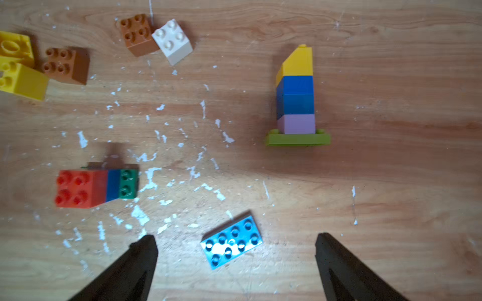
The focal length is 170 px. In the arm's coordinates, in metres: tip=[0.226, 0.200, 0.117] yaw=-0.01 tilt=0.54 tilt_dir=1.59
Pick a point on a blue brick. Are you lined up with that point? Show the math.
Blue brick: at (114, 172)
Going straight down, the gripper lands at: (238, 199)
Error right in the picture ≈ -0.135 m
Error up in the picture ≈ 0.029 m
Picture right, in the arm's axes = (cos(yaw), sin(yaw)) = (cos(-0.01), sin(-0.01)) = (1.000, -0.010)
Picture up, in the arm's axes = (-sin(yaw), cos(yaw)) = (0.010, 1.000)
Move = error right · picture right + error up · picture up = -0.135 · (1.000, -0.010) + 0.029 · (0.010, 1.000) = (-0.135, 0.030) m
Target = tip + move = (0.226, 0.200) + (-0.135, 0.030) = (0.091, 0.230) m
Length of the move = √((-0.135)² + 0.030²) = 0.138 m
Lined up (within 0.02 m)? 0.138 ≥ 0.02, so no
